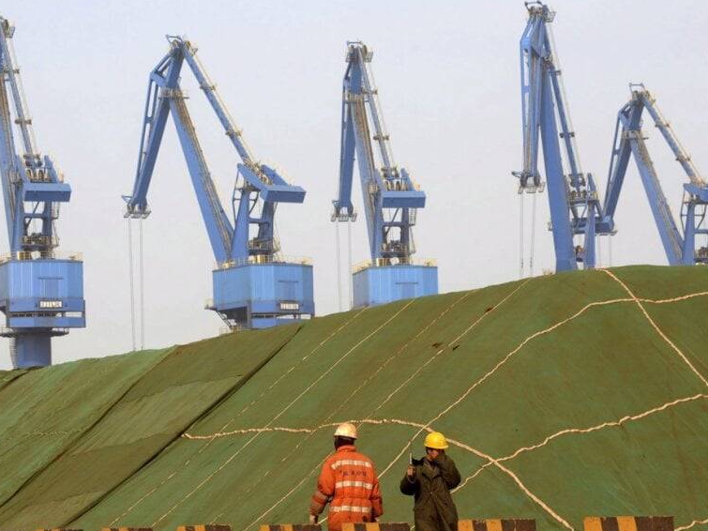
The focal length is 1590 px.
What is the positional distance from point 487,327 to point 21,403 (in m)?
21.1

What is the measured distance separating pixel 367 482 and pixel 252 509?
10.8 metres

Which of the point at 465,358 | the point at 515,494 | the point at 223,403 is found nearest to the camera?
the point at 515,494

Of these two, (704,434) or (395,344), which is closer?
(704,434)

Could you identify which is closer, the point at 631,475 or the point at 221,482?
the point at 631,475

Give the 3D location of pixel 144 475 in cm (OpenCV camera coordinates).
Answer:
(-464, 465, 3543)

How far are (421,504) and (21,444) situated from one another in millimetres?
27606

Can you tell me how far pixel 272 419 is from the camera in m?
34.5

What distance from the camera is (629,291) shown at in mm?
32621

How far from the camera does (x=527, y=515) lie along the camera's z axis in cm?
2570

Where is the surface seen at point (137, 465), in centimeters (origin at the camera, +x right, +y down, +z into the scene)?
(-491, 454, 3622)

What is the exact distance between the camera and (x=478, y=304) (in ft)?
114

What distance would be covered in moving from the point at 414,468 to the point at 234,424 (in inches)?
693

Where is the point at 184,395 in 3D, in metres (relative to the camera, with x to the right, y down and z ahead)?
(-4.31, 3.30, 40.55)

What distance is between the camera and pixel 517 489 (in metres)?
26.4

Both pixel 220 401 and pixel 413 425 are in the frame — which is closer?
pixel 413 425

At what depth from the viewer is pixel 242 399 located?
123ft

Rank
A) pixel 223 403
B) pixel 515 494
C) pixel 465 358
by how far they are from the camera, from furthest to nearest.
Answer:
1. pixel 223 403
2. pixel 465 358
3. pixel 515 494

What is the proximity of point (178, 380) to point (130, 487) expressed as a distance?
7.74 m

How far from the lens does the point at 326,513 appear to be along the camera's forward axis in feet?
88.7

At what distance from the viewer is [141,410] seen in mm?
41364

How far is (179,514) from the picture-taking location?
31.1 m

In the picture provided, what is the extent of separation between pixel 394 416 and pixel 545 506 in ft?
15.3
